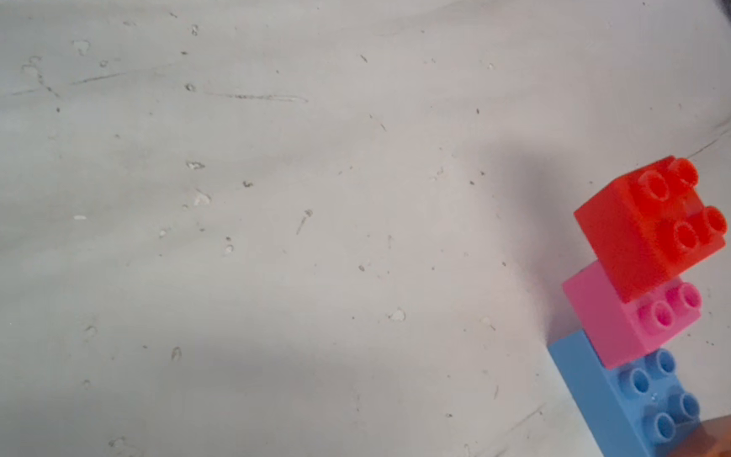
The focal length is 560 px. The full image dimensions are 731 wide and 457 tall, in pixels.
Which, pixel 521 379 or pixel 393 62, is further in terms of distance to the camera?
pixel 393 62

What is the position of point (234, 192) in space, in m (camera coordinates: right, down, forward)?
(-0.040, -0.009, 0.182)

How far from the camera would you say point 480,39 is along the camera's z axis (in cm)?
26.0

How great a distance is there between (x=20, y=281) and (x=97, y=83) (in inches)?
2.43

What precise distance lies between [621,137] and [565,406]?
13.5 cm

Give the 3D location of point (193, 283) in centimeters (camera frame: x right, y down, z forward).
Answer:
(-4.8, 1.6, 16.5)

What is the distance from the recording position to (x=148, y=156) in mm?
178

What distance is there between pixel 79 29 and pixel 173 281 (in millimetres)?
80

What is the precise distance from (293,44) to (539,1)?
0.449 ft

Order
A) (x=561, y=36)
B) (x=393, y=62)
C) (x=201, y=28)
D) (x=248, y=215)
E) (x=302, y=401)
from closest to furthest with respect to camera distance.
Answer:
(x=302, y=401)
(x=248, y=215)
(x=201, y=28)
(x=393, y=62)
(x=561, y=36)

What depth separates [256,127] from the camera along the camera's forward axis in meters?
0.196

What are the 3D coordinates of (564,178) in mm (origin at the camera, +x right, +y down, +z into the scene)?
(85, -19, 241)

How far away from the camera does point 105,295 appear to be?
0.155 m

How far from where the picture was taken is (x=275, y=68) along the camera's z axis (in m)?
0.210

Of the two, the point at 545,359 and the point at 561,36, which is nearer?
the point at 545,359

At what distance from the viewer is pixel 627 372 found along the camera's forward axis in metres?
0.180

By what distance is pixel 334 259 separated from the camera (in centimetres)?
18.4

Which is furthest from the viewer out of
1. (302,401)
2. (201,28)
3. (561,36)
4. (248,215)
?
(561,36)

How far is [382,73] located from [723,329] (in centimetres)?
18.2

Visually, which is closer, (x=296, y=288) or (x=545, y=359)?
(x=296, y=288)

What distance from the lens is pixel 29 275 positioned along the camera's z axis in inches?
5.95

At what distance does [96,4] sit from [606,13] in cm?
24.1

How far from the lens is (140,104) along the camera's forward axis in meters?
0.185
